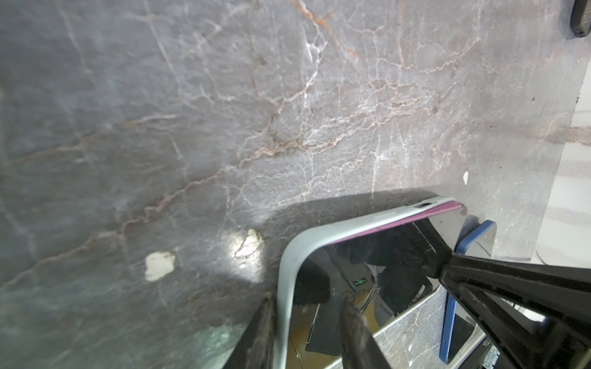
Prompt: farther from camera: point (216, 155) than point (497, 3)? (Y/N)
Response: N

Prompt: What depth does the camera see point (510, 55) at (cm)?
Response: 18.3 centimeters

Prompt: Checking: how far is point (408, 321) from my camera right now (cm)?
Response: 17.9 centimeters

Prompt: Depth difference? point (484, 79) vs. point (283, 64). I need it in cm.
Response: 8.6 centimeters

Prompt: Give an estimate of the distance between point (514, 285) and point (484, 79). I need it in cm.
Response: 13.9 centimeters

Prompt: I want to know how far point (497, 3) is from point (283, 64). I need it in cm.
Response: 18.7 centimeters

